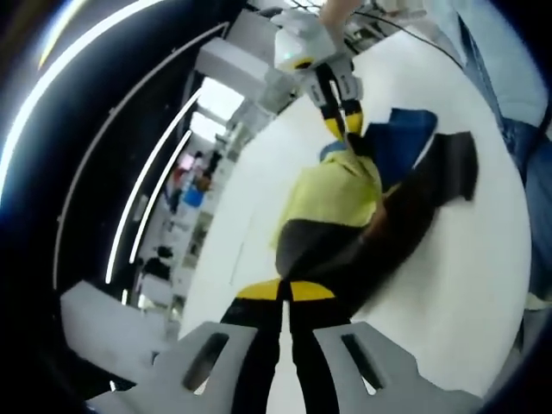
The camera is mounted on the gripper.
From where the camera is, is point (287, 50) the more distant one compared to point (235, 102)? Format: JSON

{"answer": false}

What's the length of the vector from point (385, 289) to point (287, 50), in cm? Format: JSON

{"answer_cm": 27.7}

how far between point (226, 58) and point (237, 235)
[cm] Format: JSON

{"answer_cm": 417.2}

Give the 3D distance separating point (178, 132) and point (235, 102). [cm] Format: JSON

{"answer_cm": 217.8}

Given 7 centimeters, is point (385, 289) nearer the camera than that? Format: JSON

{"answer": false}

the depth at point (237, 235), in cm? Format: JSON

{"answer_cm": 56.5}

Distance of point (226, 58) from camera < 560 centimeters? Format: JSON

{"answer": true}

